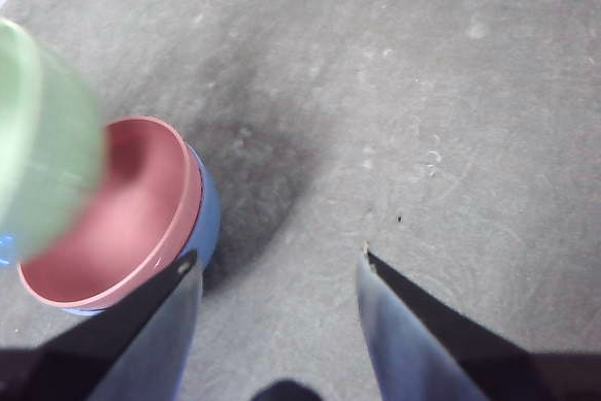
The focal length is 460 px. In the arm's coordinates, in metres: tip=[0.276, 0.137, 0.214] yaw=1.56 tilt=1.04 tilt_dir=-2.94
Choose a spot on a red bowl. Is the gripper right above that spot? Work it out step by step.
Red bowl: at (118, 226)
Spot straight below the gripper: (383, 398)
Error right in the image ~ -0.196 m
Error up in the image ~ 0.132 m
Image right, in the arm's axes = (cos(yaw), sin(yaw)) = (cos(1.56), sin(1.56)) = (0.011, 1.000)
Image up, in the arm's axes = (-sin(yaw), cos(yaw)) = (-1.000, 0.011)
Move = error right * image right + error up * image up = -0.196 * (0.011, 1.000) + 0.132 * (-1.000, 0.011) = (-0.134, -0.195) m
New position = tip + move = (0.276, 0.137) + (-0.134, -0.195) = (0.142, -0.058) m
Distance to move = sqrt((-0.134)**2 + (-0.195)**2) = 0.237 m
Lined up (within 0.02 m)? 0.237 >= 0.02, so no
